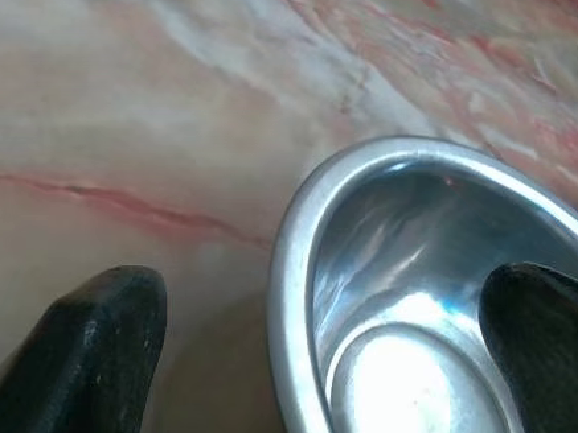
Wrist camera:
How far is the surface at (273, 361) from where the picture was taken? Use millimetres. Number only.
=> 85
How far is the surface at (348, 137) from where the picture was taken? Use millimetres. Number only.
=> 199
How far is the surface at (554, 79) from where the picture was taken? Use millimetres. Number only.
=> 341
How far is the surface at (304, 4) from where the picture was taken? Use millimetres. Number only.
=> 249
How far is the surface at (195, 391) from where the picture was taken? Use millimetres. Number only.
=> 113
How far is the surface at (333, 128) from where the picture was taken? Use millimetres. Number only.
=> 198
